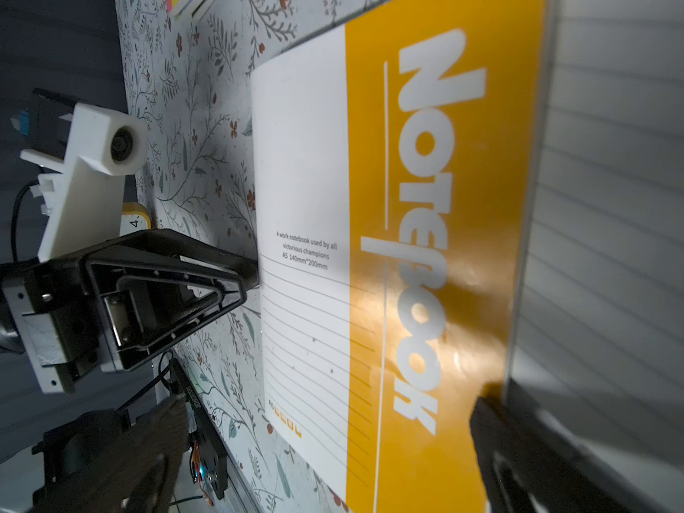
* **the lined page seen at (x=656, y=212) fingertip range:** 0.096 m
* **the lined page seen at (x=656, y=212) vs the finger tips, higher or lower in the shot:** higher
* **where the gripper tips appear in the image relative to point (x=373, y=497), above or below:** above
